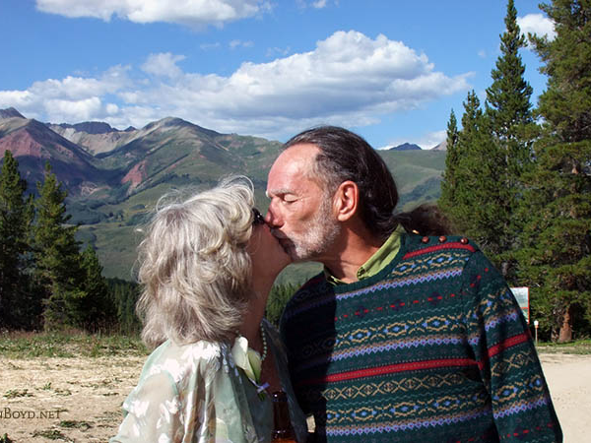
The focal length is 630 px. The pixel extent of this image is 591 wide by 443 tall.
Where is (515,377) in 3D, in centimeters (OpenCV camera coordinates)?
(76, 54, 215)

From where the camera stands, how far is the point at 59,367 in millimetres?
12423

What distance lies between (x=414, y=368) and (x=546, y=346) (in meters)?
24.7

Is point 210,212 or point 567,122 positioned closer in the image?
point 210,212

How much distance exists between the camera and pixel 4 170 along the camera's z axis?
5569 centimetres

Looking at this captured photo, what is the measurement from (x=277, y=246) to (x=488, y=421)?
1024mm

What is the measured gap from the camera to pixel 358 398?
2.39 m

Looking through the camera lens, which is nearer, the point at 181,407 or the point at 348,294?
the point at 181,407

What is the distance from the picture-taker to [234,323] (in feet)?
7.06

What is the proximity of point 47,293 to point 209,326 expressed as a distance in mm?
56101

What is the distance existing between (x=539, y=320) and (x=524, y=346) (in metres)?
32.2

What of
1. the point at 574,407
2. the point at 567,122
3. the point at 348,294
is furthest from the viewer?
the point at 567,122

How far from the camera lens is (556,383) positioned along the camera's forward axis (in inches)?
539

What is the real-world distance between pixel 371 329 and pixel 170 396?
2.69ft

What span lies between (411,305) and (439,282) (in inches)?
5.4

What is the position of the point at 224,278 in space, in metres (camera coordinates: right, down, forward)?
(-0.25, 0.20, 2.18)

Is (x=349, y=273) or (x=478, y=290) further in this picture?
(x=349, y=273)

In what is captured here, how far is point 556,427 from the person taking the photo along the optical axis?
85.8 inches

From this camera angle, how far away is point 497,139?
39986mm

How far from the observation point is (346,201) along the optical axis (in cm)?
258

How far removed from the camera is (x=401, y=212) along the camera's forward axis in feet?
9.34

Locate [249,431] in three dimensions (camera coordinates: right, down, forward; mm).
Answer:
(-148, 679, 2028)

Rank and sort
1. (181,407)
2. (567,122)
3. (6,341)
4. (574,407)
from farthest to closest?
(567,122)
(6,341)
(574,407)
(181,407)
